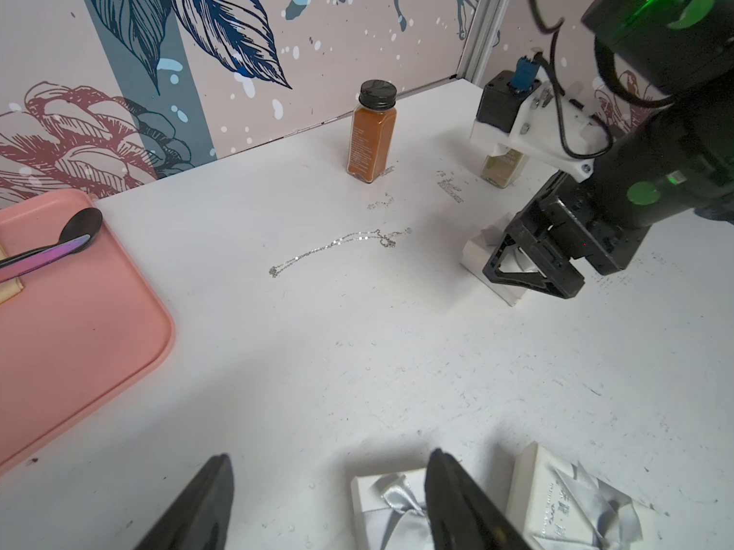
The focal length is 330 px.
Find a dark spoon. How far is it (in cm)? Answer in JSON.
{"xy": [17, 261], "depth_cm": 32.1}
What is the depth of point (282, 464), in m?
0.242
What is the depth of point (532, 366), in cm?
30.0
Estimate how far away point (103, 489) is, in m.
0.227
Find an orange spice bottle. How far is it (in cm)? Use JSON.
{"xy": [370, 135], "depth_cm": 39.4}
